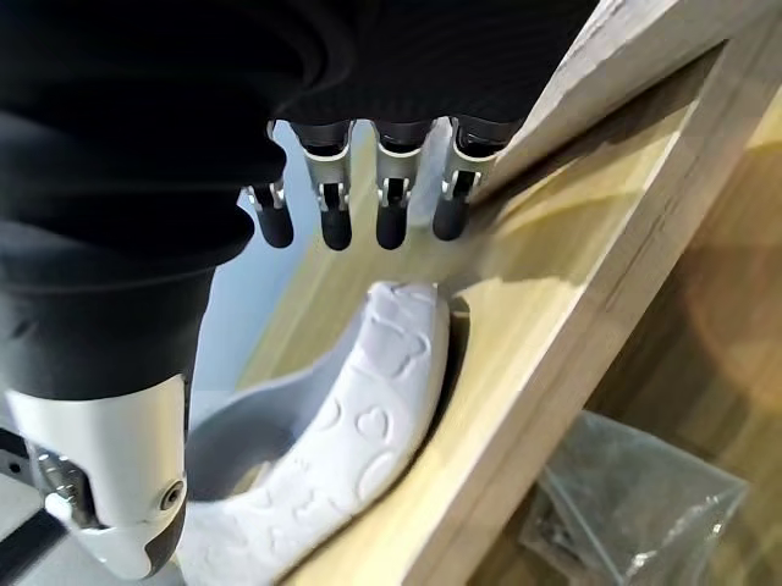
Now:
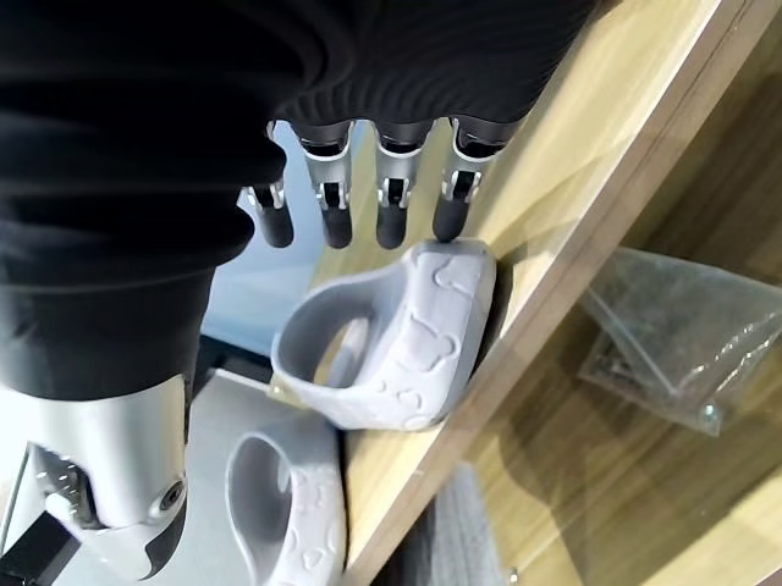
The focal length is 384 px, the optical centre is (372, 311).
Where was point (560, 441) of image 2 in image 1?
out of view
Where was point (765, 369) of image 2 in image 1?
[716, 564]
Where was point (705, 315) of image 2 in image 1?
[645, 488]
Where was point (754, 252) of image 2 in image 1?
[685, 420]
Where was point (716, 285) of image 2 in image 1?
[652, 454]
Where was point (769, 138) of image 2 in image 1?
[683, 306]
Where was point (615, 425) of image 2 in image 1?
out of view
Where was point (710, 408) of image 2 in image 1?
out of view
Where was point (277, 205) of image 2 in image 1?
on the gripper
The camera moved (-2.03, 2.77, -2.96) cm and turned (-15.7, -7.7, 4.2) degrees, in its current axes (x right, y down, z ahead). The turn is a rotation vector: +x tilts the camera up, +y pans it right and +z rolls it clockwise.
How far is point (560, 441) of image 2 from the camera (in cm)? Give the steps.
In image 1: out of view, so can't triangulate
Depth by eye ~ 38.8 cm
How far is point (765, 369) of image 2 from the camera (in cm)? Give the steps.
In image 1: (716, 564)
Lens distortion: small
With the camera's turn undone = (716, 564) rotated by (15.7, 7.7, -4.2) degrees = (781, 430)
Parallax in y = 430 - 369 = 61 px
Pixels from centre = 430 - 311 = 119 px
Depth = (focal length * move down - pixels from centre * move ahead) / parallax = (384 * 2.77 - 119 * (-2.96)) / 61 = (1063.68 - (-352.24)) / 61 = 1415.92 / 61 = 23.2 cm
